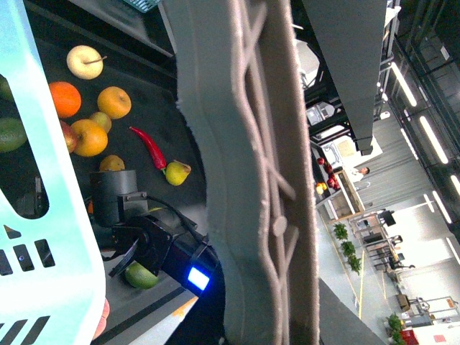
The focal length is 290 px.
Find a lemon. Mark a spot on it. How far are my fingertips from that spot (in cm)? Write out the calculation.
Where the fingertips would meet: at (254, 235), depth ≈ 10.2 cm
Lemon: at (112, 163), depth ≈ 65.7 cm
Forward = object depth − fingertip depth = 65.7 − 10.2 = 55.5 cm
Right of the fingertips ≈ -27.8 cm
Down from the fingertips ≈ -4.9 cm
Straight-line distance = √(forward² + right² + down²) = √(55.5² + (-27.8)² + (-4.9)²) = 62.3 cm
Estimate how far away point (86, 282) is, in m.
0.21
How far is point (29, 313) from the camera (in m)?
0.22
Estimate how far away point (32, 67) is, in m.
0.19
